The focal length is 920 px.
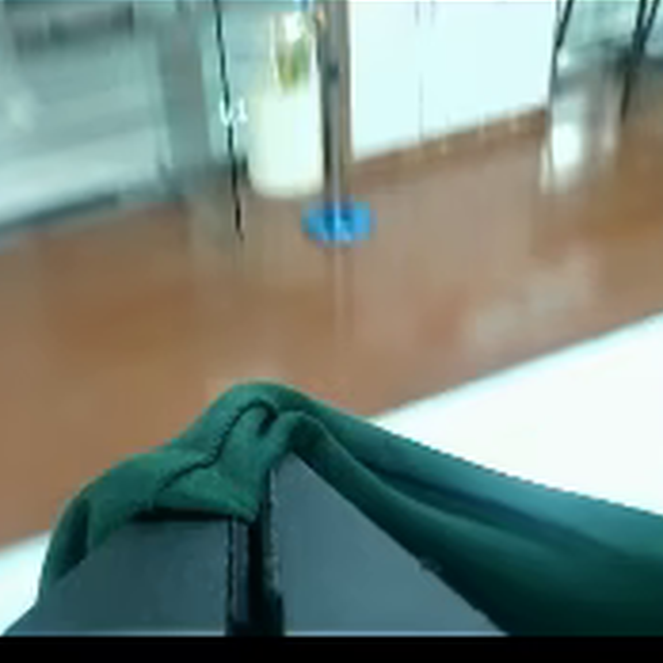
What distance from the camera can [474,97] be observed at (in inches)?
110.82

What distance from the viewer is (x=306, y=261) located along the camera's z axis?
6.872ft

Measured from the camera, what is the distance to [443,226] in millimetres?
2202

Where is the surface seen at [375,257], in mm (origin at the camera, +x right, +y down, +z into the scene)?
(98, -168, 2085)

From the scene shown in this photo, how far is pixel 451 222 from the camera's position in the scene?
2.215m

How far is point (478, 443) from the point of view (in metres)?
1.123

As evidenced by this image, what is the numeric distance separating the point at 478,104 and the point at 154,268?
125.1cm

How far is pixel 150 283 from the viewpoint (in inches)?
80.48

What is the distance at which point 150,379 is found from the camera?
169.7 centimetres

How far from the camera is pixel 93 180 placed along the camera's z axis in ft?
8.311

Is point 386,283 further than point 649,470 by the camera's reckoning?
Yes

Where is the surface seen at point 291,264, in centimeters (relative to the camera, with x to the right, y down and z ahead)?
(-9.1, -15.2, 208.1)

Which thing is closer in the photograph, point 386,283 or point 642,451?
point 642,451

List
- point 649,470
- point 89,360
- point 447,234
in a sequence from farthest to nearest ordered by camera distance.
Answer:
point 447,234 → point 89,360 → point 649,470

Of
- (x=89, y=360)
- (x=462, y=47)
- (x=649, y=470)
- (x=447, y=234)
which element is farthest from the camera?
(x=462, y=47)

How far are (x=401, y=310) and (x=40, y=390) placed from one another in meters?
0.731

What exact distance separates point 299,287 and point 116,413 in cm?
55.1

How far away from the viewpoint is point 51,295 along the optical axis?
2012 mm

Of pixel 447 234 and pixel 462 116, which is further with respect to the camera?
pixel 462 116

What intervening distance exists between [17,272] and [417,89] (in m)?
1.274

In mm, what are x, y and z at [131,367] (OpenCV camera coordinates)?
(-383, 70, 1735)

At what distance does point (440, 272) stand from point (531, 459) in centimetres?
97.2

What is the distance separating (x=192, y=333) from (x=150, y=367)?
0.468ft
